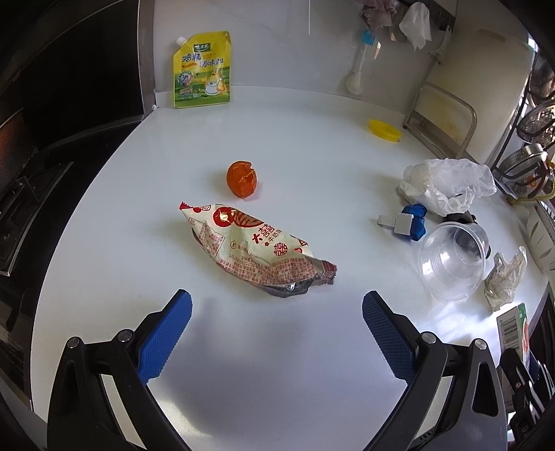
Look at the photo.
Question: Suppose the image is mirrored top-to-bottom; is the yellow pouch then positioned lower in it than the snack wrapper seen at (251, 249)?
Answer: yes

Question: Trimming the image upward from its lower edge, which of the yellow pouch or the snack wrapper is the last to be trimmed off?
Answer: the yellow pouch

